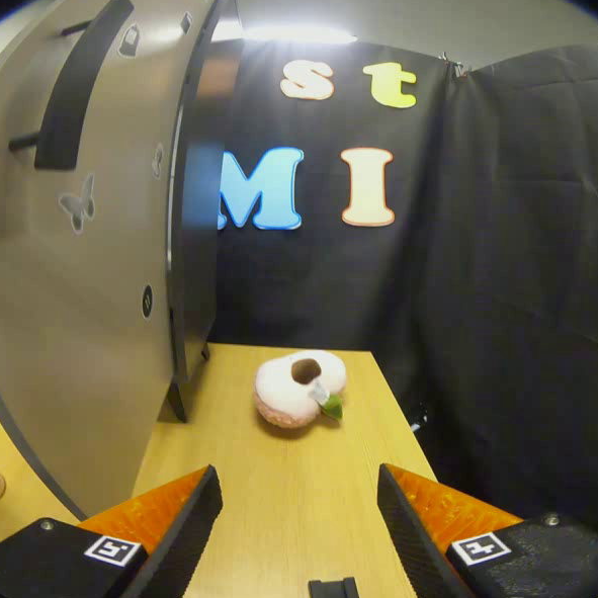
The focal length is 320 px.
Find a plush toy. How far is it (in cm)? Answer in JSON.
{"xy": [301, 391], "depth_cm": 51.1}
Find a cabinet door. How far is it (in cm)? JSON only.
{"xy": [75, 257], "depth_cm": 17.9}
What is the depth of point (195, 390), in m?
0.603
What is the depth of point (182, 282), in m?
0.438
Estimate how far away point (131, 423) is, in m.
0.292
